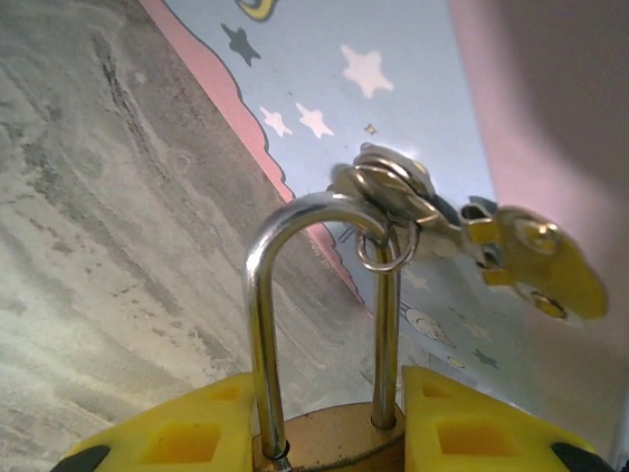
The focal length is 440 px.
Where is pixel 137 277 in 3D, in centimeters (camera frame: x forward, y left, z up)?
(8.7, 3.5, -0.8)

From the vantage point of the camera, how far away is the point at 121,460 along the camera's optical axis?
0.061 m

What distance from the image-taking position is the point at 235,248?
0.100 m

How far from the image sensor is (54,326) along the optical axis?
0.261ft

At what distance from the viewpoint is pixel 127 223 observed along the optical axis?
82 mm

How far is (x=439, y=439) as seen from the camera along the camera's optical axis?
0.069 meters

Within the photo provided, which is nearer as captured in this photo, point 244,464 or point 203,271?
point 244,464

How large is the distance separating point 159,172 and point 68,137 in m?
0.016

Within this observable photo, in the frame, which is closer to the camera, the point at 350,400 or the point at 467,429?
the point at 467,429

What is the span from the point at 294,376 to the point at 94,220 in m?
0.076

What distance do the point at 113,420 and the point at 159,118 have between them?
65 millimetres

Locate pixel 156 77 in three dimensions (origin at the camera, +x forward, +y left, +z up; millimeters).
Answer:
(77, 28, 28)

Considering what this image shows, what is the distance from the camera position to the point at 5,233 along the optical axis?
0.070 m

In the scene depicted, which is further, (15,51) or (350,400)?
(350,400)

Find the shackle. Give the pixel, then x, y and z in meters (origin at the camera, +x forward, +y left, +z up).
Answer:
[263, 300], at (0.062, 0.007, -0.009)

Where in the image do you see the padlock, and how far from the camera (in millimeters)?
(326, 470), 72 millimeters

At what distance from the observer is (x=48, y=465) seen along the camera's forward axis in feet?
0.288

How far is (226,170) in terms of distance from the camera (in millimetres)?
92

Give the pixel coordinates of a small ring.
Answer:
[386, 258]
